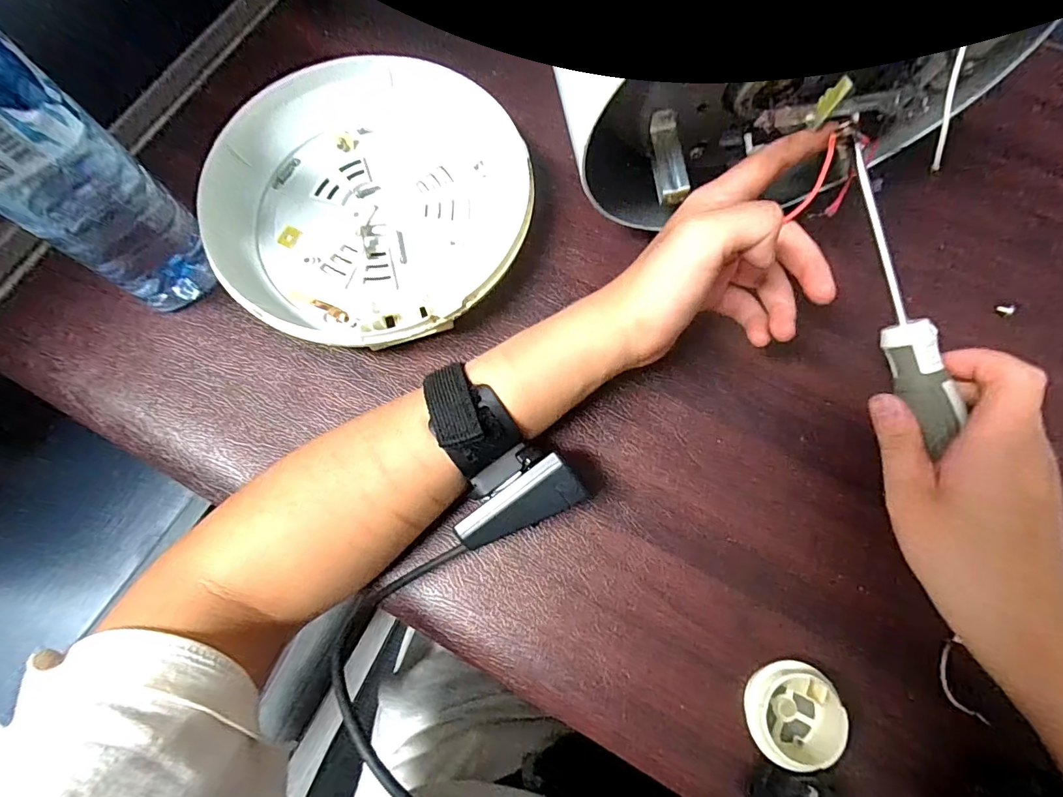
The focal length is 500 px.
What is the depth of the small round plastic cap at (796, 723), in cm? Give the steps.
Edges: (794, 659), (794, 773)
Physical size ≈ 5.7 cm
Size in pixels = 773 - 659 = 114 px
Depth = focal length · physical size / size in pixels = 500 · 5.7 / 114 = 25.0 cm
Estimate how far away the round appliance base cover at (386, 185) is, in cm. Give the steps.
Edges: (196, 202), (533, 202)
Physical size ≈ 22.3 cm
Size in pixels = 533 - 196 = 337 px
Depth = focal length · physical size / size in pixels = 500 · 22.3 / 337 = 33.1 cm
